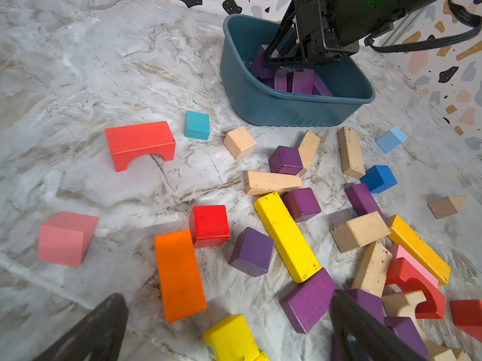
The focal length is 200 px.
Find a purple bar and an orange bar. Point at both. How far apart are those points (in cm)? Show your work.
Purple bar: at (307, 300), depth ≈ 18.9 cm
Orange bar: at (178, 274), depth ≈ 15.3 cm
Offset across the image ≈ 11.7 cm
Depth offset = 18.9 − 15.3 = 3.6 cm
Straight-line distance = √(offset across the image² + depth offset²) = √(11.7² + 3.6²) = 12.2 cm
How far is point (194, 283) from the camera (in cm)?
15.3
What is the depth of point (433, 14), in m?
0.540
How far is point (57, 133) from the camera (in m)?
0.198
